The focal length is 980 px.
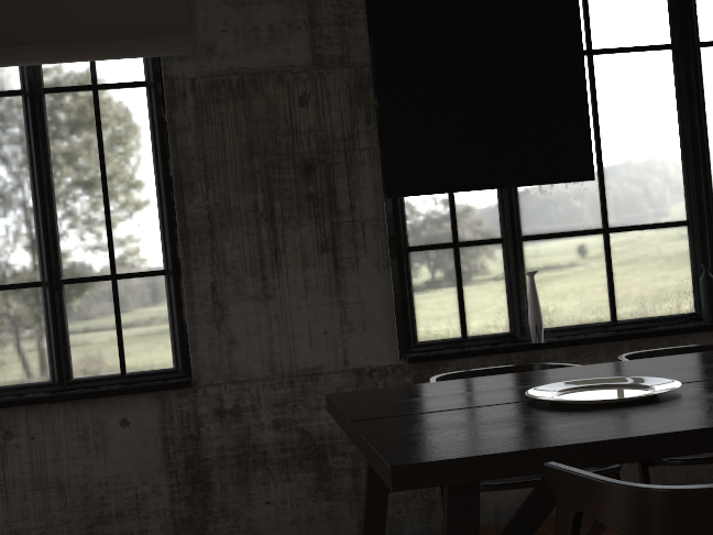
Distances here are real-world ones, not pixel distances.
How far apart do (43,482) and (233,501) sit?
1.01 metres

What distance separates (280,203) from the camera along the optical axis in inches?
210

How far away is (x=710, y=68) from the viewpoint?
5793mm

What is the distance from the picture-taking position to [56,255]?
5255 mm

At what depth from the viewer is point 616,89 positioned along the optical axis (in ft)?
18.7

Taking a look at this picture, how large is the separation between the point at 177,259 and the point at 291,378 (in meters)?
0.90

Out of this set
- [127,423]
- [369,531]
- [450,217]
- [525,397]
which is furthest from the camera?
[450,217]

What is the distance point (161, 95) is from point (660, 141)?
9.46 ft

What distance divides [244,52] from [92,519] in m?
2.64

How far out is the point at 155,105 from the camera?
5.31m

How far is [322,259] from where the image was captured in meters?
5.36

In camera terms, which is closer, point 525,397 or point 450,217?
point 525,397

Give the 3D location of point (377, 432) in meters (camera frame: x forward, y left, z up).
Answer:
(3.08, -0.07, -0.52)

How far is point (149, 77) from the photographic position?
533 cm

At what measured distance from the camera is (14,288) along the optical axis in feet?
17.1

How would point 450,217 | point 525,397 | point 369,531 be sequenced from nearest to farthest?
point 525,397
point 369,531
point 450,217

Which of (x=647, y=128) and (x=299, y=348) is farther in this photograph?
(x=647, y=128)

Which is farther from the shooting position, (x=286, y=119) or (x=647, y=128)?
(x=647, y=128)

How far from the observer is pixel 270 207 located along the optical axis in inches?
210

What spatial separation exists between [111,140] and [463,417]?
2.95 m

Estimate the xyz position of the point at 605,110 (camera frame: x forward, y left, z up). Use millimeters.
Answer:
(5702, -1447, 910)

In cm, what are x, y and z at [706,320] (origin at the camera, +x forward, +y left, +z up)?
(564, -202, -31)

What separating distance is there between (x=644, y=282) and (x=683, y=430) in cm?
319
